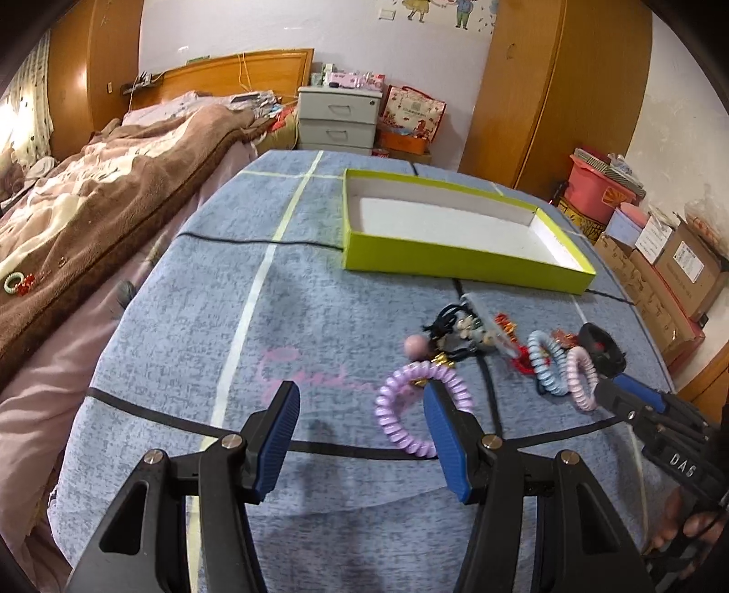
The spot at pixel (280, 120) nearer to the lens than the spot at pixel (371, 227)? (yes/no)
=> No.
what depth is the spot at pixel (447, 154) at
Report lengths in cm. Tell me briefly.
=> 161.3 cm from the camera.
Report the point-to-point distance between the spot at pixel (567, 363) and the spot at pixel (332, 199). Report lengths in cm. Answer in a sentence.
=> It's about 28.0 cm.
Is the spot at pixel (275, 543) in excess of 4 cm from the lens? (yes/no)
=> Yes.
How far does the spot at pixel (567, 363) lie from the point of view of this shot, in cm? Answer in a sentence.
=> It's roughly 16.1 cm from the lens.
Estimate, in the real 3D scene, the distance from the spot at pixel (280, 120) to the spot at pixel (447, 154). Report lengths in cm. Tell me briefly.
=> Roughly 112.2 cm in a straight line.
